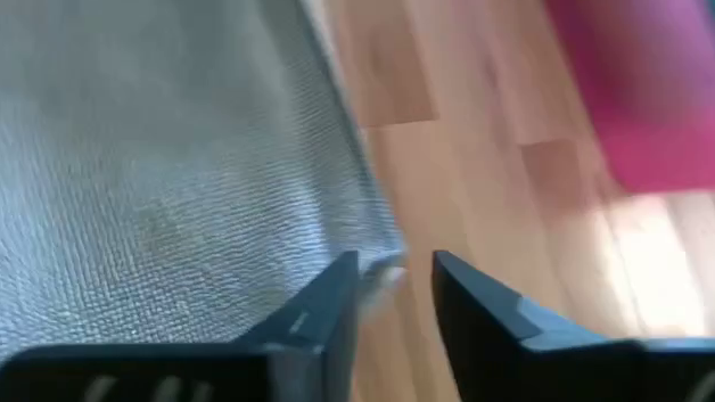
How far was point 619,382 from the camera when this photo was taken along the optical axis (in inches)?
1.52

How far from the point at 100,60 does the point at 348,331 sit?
0.145 m

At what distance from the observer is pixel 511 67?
0.205 metres

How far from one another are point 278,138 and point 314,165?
0.019 metres

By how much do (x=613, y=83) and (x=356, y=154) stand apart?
165 millimetres

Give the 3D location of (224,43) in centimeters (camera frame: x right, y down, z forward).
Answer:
(-5.8, -6.8, 16.1)

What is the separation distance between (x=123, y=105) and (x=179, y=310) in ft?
0.270

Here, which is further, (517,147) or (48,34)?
(517,147)

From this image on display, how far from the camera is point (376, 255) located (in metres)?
0.160

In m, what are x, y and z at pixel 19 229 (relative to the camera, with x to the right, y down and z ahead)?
(-0.116, 0.010, 0.126)

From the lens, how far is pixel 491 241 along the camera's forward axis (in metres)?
0.178

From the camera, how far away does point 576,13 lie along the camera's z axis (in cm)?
22.1

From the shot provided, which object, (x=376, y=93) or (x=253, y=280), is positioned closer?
(x=253, y=280)

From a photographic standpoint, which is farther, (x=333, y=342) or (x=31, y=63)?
(x=31, y=63)

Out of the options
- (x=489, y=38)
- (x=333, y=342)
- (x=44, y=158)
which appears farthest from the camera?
(x=489, y=38)

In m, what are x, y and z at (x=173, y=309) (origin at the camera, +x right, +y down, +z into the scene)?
(-0.067, 0.039, 0.134)

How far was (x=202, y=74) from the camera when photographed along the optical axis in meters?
0.155

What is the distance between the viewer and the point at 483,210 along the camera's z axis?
18.0cm

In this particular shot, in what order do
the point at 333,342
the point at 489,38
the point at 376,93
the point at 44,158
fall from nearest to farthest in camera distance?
the point at 333,342
the point at 44,158
the point at 376,93
the point at 489,38

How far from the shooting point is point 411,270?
163mm

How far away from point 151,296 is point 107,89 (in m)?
0.082

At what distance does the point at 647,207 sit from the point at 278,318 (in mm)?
237

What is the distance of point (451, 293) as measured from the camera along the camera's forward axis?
0.285ft
